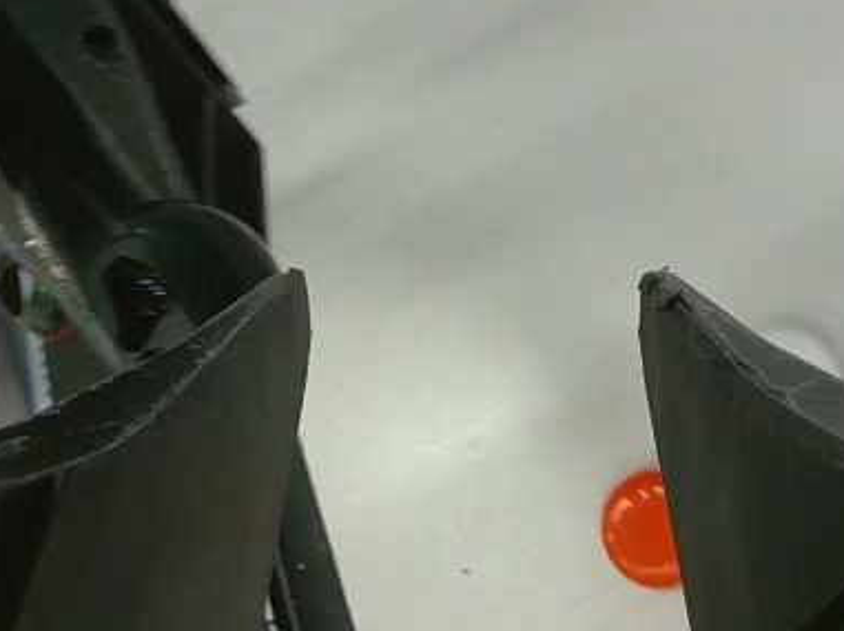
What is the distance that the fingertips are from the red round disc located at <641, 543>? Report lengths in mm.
about 269 millimetres
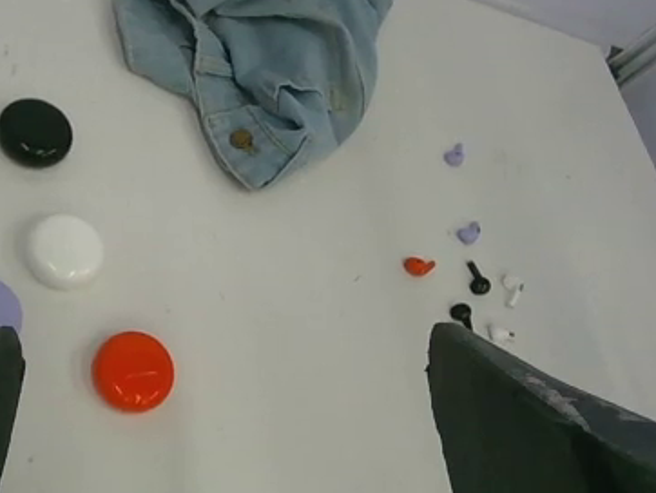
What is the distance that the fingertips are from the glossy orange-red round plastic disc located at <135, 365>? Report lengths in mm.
about 274 millimetres
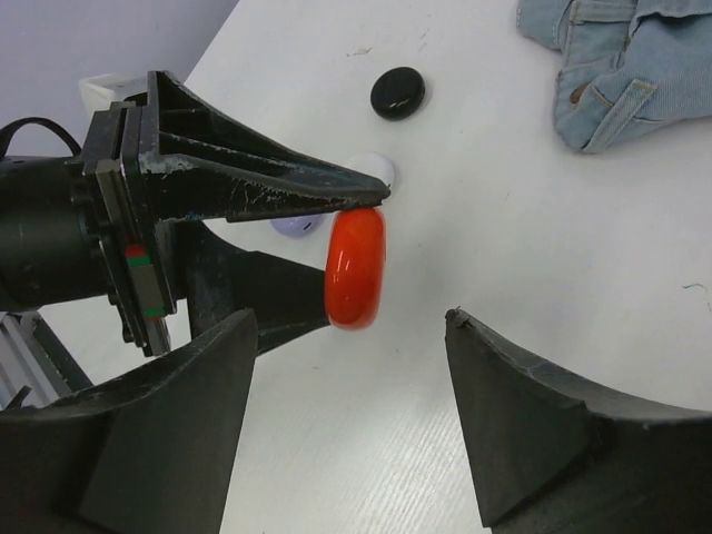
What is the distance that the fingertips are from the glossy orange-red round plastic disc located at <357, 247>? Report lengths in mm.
about 24 millimetres
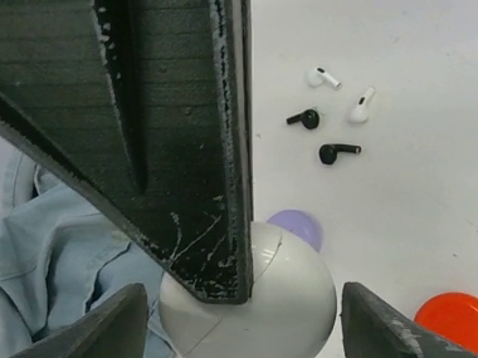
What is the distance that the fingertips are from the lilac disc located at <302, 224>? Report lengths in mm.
about 219 millimetres
